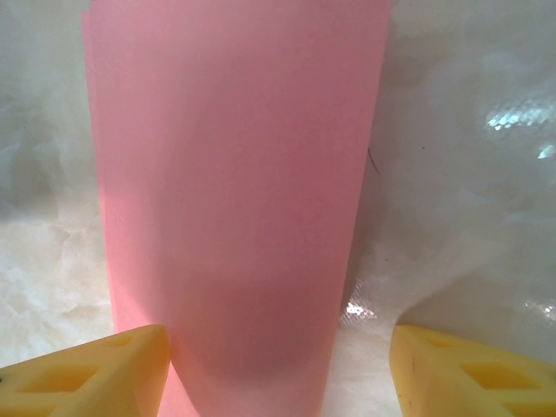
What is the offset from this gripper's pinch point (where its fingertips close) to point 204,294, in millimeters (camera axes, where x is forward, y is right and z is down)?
(12, -23, -10)

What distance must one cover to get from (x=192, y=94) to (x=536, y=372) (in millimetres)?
98

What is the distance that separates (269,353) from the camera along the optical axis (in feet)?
0.350

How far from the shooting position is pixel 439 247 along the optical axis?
0.080 meters

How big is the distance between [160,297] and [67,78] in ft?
0.238

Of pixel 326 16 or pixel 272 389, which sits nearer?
pixel 326 16

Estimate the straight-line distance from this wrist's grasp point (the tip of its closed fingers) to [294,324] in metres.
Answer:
0.010

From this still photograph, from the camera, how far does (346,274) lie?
9.2 cm

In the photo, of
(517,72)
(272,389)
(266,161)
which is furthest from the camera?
(272,389)

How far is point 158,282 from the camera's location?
0.111 m

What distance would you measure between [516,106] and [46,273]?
15.6 cm

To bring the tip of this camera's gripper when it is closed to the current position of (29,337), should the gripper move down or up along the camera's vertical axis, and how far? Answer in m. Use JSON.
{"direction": "down", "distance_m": 0.019}

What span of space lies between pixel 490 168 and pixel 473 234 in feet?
0.049

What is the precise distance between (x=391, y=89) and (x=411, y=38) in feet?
0.034

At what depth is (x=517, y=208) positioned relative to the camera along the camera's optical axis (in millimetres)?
72

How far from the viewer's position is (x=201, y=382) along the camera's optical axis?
4.54 inches

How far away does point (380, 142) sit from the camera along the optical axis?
0.254 ft

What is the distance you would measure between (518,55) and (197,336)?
111 mm

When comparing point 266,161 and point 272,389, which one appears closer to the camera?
point 266,161

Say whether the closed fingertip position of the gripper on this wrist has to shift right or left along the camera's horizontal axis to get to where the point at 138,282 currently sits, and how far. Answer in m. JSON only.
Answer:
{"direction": "left", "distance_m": 0.048}

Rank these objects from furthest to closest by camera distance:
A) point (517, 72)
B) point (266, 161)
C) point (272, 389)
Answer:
1. point (272, 389)
2. point (266, 161)
3. point (517, 72)

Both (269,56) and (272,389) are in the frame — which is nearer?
(269,56)

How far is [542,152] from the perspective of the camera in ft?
0.223

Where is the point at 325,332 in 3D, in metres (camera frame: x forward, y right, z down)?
(0.099, 0.014, 0.035)

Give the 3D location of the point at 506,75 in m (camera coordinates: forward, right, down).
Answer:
(0.066, 0.045, -0.027)

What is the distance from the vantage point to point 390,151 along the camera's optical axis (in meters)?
0.077

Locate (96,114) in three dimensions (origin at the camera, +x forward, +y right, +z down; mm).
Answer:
(100, -54, -29)
